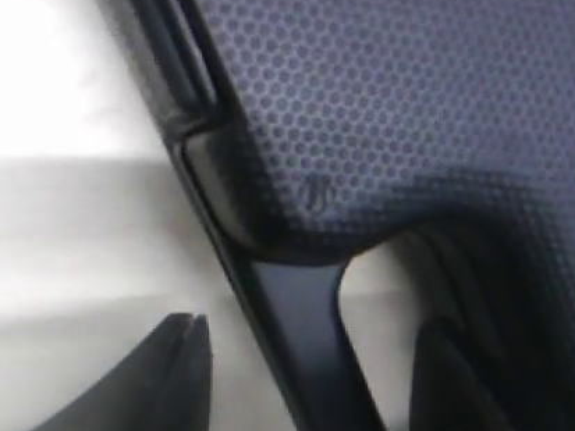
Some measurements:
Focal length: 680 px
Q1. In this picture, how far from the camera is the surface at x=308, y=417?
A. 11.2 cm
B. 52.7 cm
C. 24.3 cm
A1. A

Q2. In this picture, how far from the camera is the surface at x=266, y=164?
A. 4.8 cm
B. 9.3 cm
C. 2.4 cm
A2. B

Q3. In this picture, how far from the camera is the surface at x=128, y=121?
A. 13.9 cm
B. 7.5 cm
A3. A

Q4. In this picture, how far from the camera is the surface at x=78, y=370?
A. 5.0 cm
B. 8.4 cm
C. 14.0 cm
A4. C

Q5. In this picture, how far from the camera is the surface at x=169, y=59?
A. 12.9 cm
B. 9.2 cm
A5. B

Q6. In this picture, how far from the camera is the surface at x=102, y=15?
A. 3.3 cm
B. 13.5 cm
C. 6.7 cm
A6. B

